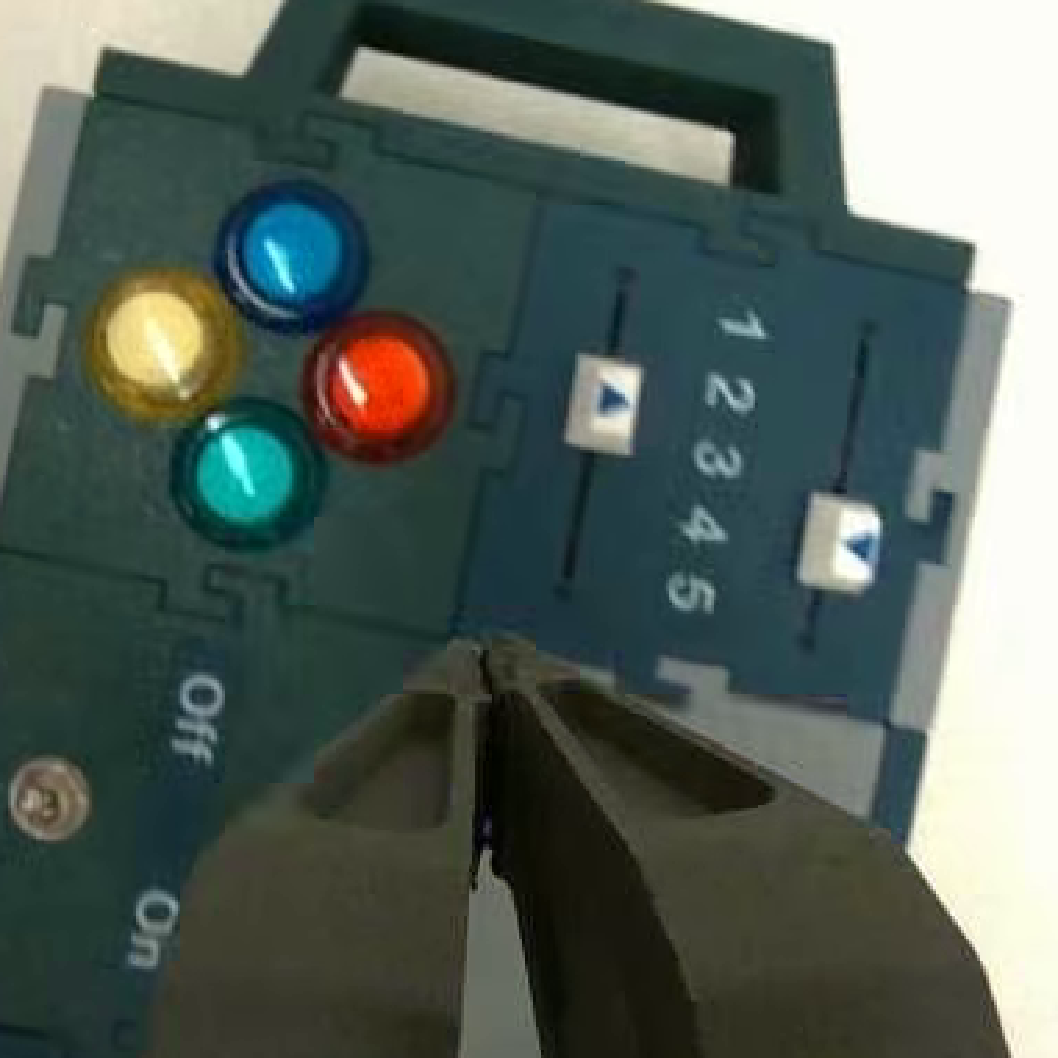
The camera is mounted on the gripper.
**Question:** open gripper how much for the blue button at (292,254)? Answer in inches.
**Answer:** 1.2

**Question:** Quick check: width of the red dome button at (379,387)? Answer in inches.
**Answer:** 1.2

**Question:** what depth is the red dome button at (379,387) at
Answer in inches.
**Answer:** 9.6

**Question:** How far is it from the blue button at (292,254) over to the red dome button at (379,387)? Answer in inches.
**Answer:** 1.3

